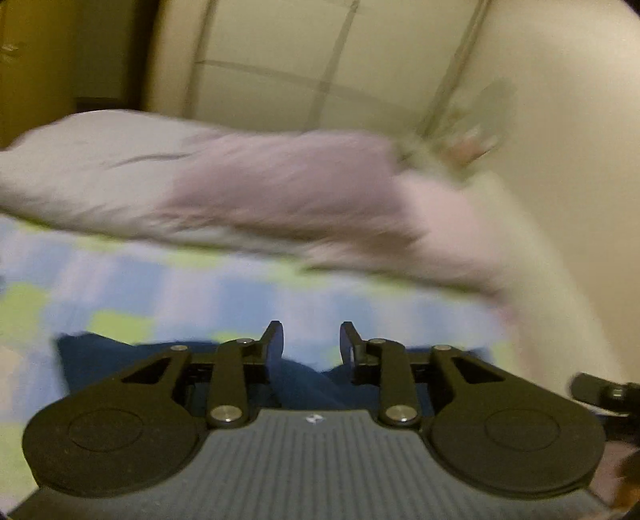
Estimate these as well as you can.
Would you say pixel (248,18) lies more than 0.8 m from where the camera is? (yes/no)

yes

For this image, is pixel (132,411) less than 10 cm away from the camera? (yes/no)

yes

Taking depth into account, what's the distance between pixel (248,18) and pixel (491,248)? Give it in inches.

71.4 in

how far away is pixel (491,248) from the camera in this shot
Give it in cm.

102.2 cm

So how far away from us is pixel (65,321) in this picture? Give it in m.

0.488 m

